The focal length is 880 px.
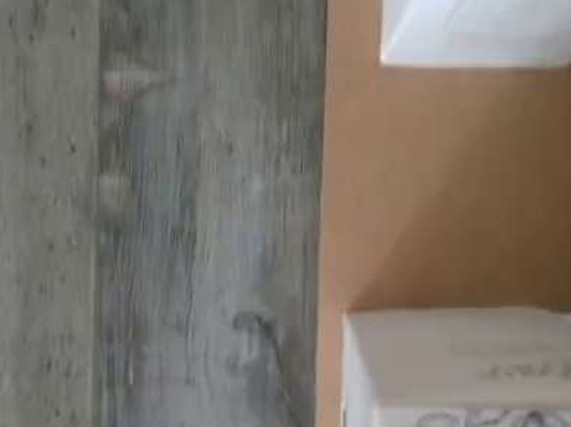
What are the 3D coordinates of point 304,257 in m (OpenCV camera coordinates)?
(0.008, 0.019, 0.379)

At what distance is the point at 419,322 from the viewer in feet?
0.805

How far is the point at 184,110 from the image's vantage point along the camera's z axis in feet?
1.245

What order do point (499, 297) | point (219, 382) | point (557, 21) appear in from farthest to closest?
point (219, 382), point (499, 297), point (557, 21)

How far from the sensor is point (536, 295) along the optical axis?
0.991 ft

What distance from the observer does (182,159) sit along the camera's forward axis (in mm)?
379

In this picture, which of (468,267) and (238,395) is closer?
(468,267)

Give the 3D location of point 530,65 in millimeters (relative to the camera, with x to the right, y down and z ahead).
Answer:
(85, -51, 300)

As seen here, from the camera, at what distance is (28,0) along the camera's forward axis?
14.94 inches

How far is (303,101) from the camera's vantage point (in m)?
0.380

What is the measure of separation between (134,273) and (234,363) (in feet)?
0.185

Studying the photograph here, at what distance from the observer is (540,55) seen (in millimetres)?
280

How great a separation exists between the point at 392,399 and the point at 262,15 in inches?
10.97

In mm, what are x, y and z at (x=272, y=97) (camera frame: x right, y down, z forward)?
(-6, -50, 380)

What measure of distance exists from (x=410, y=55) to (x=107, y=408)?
0.197 m

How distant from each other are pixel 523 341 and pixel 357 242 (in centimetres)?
12.6

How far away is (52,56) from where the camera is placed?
1.244ft

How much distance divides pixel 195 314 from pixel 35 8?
0.475ft

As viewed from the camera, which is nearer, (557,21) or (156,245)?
(557,21)

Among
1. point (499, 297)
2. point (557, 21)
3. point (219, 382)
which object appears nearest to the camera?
point (557, 21)

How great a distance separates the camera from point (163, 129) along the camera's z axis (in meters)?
0.379

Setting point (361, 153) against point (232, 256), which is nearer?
point (361, 153)

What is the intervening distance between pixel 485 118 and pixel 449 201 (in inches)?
1.26
